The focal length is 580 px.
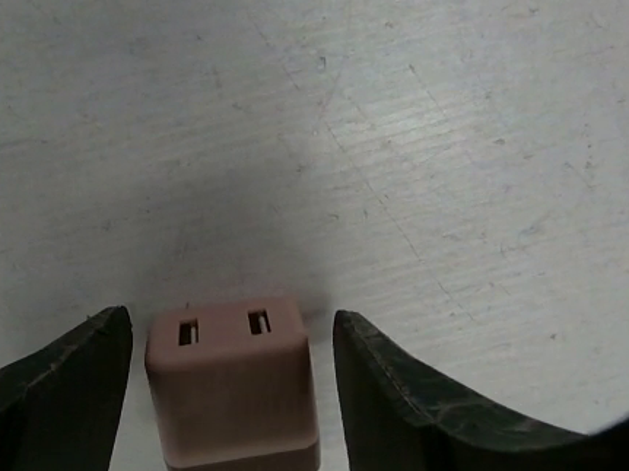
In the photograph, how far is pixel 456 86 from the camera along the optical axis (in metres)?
0.143

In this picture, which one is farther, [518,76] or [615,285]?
[615,285]

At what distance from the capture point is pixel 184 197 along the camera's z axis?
0.140m

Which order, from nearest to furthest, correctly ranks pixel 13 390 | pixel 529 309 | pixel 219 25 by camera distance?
1. pixel 13 390
2. pixel 219 25
3. pixel 529 309

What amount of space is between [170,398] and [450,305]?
84mm

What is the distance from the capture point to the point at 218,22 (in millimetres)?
125

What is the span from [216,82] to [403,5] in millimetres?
45

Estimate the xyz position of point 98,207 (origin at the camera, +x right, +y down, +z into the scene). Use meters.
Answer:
(-0.053, -0.007, 0.137)

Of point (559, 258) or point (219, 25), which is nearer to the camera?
point (219, 25)

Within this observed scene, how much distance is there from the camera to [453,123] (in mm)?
146

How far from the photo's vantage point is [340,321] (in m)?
0.137

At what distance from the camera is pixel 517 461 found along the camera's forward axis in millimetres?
46

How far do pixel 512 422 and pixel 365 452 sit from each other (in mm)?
34

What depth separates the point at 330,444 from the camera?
183 millimetres

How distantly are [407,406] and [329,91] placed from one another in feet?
0.260

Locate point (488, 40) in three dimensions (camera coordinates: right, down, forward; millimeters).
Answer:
(40, -45, 139)

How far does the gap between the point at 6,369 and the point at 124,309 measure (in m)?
0.046

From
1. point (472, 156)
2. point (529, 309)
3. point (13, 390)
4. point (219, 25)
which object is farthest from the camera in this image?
point (529, 309)

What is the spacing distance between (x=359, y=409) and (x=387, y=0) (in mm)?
88

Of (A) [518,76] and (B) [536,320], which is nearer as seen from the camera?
(A) [518,76]

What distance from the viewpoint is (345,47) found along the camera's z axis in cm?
13.3

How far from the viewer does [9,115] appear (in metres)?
0.124

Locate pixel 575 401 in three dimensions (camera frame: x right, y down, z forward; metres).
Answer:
(0.085, 0.055, 0.195)
